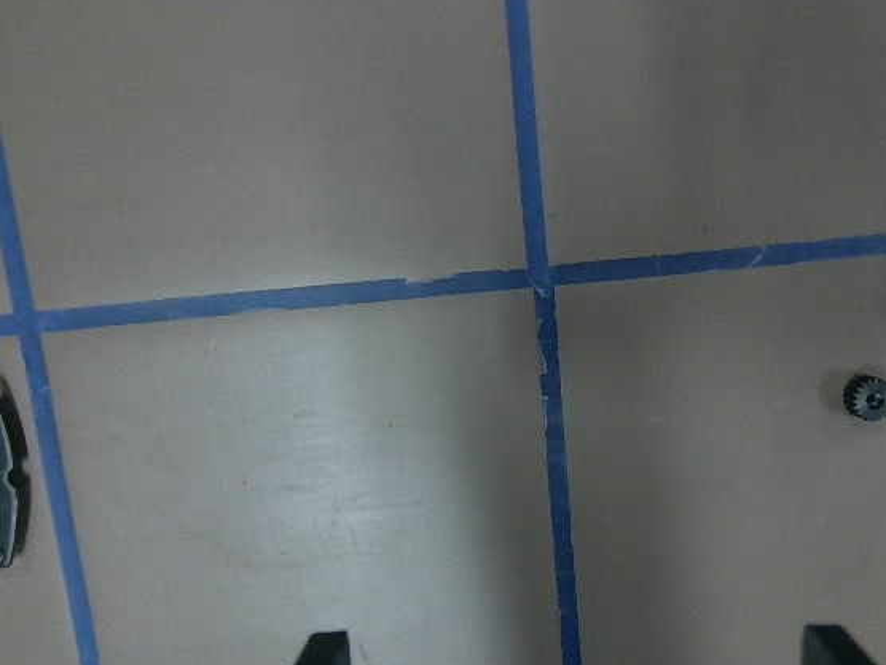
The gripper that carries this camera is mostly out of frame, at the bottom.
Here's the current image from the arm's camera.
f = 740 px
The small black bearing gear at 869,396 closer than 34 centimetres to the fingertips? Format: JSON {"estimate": true}
